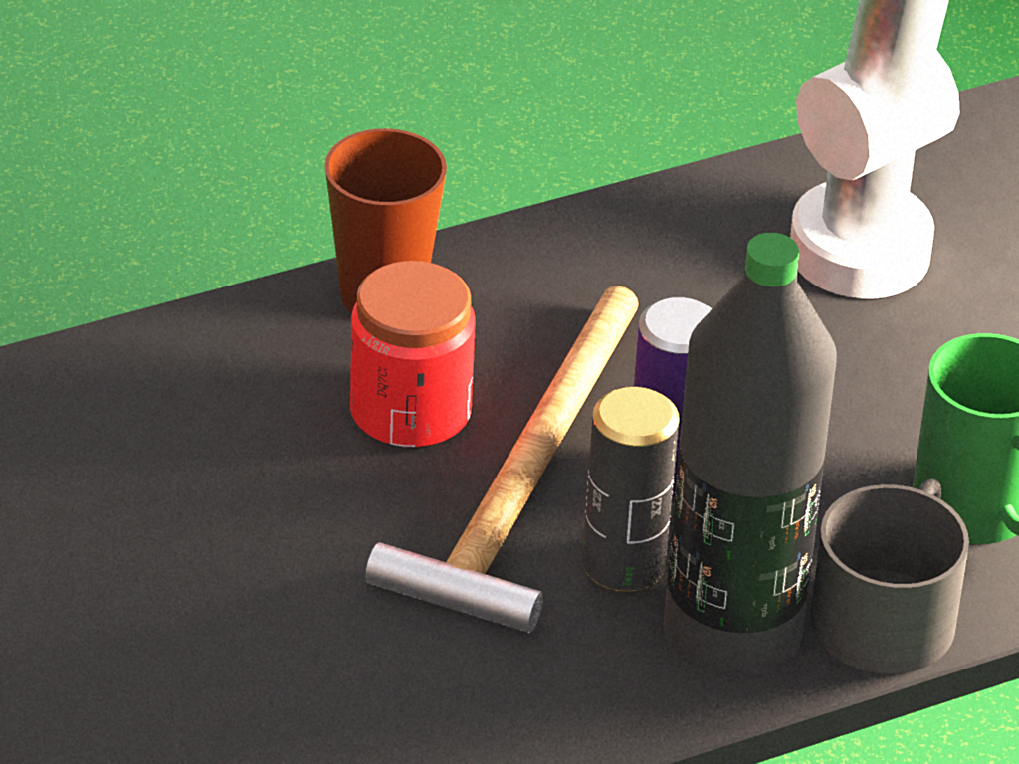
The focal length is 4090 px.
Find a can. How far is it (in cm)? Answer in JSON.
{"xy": [630, 488], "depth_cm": 253.1}
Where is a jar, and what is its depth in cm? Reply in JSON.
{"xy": [412, 354], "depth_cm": 263.0}
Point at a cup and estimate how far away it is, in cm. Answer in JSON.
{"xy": [382, 202], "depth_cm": 269.8}
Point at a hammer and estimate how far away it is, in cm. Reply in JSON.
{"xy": [509, 491], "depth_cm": 262.5}
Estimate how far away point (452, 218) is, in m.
3.94
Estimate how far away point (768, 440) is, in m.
2.41
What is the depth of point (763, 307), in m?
2.38
